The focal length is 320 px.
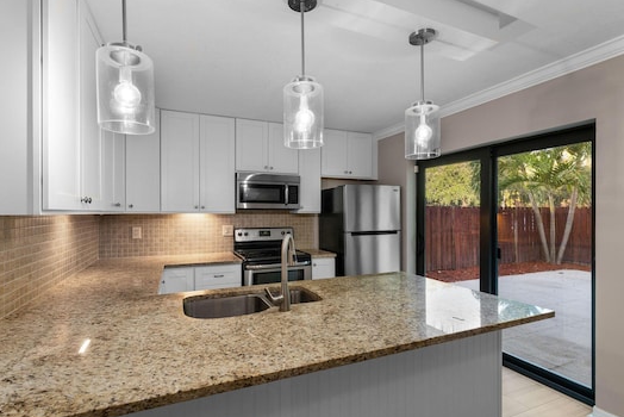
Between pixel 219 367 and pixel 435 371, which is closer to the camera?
pixel 219 367

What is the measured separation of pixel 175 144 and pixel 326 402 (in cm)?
282

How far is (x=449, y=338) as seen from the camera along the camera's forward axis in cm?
122

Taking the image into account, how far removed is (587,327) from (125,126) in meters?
3.25

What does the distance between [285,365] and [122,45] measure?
1215 millimetres

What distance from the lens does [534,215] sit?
2767 millimetres

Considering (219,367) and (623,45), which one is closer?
(219,367)

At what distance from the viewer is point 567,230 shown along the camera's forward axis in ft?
8.28

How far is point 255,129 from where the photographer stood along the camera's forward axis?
3.57 m

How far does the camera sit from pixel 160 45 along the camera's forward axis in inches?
77.2

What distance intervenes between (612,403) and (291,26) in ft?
9.94

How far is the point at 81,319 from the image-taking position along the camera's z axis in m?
1.29

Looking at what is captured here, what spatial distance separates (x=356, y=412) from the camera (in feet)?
4.48

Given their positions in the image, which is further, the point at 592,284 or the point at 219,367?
the point at 592,284

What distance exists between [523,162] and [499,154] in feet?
0.68

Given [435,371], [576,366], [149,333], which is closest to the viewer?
[149,333]

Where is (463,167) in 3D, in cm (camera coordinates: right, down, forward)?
(154, -42, 331)

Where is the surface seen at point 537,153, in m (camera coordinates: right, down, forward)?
(1.84, -0.45, 2.69)

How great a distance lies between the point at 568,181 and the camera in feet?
8.24

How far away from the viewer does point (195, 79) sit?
2.49 meters

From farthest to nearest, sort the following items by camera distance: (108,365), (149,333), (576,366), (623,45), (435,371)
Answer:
(576,366) > (623,45) > (435,371) > (149,333) > (108,365)

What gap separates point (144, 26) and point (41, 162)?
3.70ft

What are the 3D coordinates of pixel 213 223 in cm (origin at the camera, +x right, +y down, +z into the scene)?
(-115, 17, 365)
